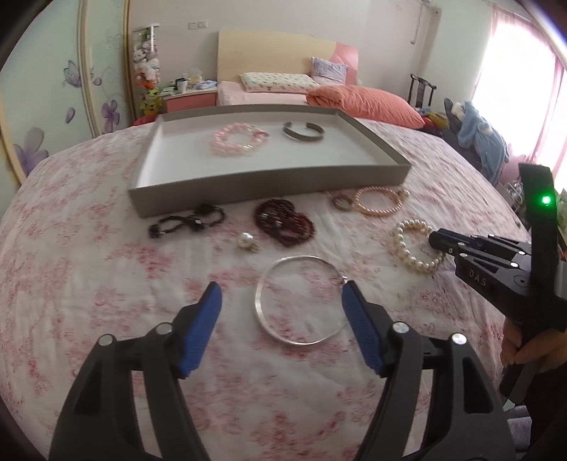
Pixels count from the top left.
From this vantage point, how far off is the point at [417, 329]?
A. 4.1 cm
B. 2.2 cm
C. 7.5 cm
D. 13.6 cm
D
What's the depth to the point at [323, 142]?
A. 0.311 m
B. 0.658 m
A
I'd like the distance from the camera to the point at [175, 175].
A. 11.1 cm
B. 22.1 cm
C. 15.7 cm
B
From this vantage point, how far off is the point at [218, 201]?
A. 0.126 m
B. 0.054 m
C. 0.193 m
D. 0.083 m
C
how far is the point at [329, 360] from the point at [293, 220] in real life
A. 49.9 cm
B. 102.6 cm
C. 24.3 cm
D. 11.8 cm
D
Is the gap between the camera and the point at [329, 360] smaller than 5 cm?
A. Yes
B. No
B
